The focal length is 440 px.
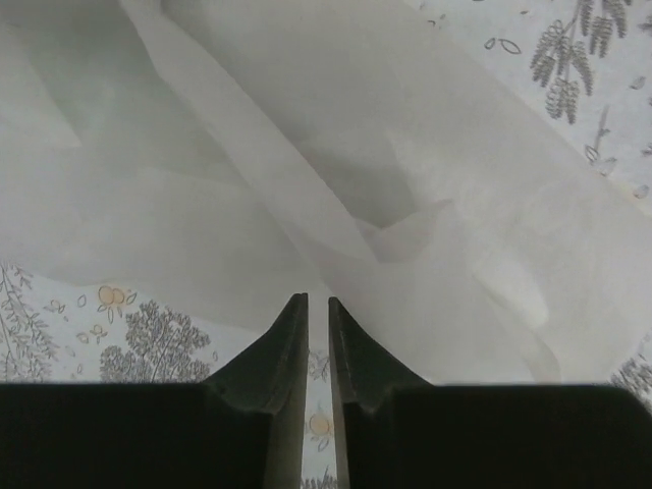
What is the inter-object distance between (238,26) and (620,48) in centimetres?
13.4

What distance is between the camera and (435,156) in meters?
0.165

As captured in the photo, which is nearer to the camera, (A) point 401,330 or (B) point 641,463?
(B) point 641,463

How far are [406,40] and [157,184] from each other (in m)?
0.126

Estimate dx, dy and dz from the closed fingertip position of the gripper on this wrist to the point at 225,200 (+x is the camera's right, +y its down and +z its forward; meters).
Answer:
(-0.043, -0.040, 0.047)

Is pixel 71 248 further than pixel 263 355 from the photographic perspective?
Yes

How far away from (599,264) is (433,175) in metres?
0.072

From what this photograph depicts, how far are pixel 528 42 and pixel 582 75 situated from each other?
22 mm

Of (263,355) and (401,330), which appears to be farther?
(401,330)

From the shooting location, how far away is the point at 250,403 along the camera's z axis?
6.3 cm

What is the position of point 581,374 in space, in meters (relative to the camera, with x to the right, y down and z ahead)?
(0.108, 0.055, 0.182)

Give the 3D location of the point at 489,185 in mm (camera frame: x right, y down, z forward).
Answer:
(62, -22, 165)

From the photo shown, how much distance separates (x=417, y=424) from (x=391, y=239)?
0.141m

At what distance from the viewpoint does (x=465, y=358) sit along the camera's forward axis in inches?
7.45

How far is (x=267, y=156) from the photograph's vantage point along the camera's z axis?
183mm

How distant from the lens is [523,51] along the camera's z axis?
0.491 feet

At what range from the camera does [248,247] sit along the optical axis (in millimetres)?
201

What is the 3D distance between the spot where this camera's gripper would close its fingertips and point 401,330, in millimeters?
58

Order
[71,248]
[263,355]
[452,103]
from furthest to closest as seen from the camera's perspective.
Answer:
[71,248], [452,103], [263,355]

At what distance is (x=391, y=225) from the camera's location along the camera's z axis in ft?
0.584

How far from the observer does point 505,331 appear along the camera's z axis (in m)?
0.183

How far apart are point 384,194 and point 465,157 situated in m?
0.033

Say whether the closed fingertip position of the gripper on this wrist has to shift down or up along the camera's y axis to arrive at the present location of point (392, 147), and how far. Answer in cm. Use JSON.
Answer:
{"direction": "up", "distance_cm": 5.7}

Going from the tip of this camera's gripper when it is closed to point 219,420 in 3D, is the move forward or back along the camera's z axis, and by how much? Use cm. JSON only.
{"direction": "back", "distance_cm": 10.7}

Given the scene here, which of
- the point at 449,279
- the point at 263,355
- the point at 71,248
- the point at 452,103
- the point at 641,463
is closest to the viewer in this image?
the point at 641,463

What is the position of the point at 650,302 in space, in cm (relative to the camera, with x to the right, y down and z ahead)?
(12.5, 2.2, 16.7)

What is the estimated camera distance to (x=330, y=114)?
17.0cm
